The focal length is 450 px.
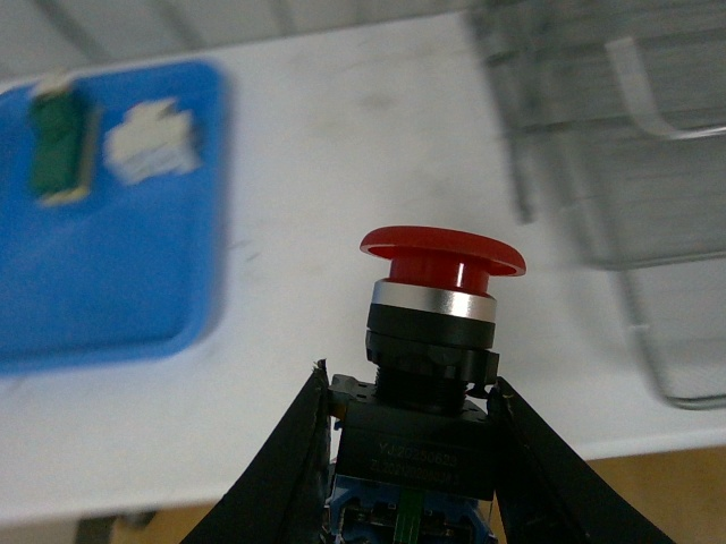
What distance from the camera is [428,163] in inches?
16.85

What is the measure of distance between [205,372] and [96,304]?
12.3cm

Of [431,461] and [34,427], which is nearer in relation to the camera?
[431,461]

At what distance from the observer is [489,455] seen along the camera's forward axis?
0.269 ft

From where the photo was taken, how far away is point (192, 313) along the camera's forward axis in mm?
377

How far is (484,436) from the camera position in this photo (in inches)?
3.25

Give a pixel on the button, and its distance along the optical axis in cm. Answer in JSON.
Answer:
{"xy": [438, 279], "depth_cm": 8.7}

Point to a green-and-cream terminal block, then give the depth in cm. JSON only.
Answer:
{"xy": [56, 147], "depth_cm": 44.0}

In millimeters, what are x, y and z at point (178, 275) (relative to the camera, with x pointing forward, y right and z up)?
(396, -161, 3)

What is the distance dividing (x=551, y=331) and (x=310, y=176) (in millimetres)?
255

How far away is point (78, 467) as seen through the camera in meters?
0.34

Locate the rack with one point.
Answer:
(669,261)

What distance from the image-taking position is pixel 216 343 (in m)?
0.37

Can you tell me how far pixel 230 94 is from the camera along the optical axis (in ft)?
1.60

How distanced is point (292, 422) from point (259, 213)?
36.0 centimetres

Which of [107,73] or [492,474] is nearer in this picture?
[492,474]

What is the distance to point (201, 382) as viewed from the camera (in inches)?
13.94

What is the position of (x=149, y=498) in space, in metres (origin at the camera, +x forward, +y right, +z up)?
(0.322, -0.153, -0.157)

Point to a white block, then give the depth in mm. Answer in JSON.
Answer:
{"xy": [153, 143], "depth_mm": 413}

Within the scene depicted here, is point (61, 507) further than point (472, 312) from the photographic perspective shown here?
Yes

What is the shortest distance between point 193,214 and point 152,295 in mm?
85

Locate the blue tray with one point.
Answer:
[114,283]
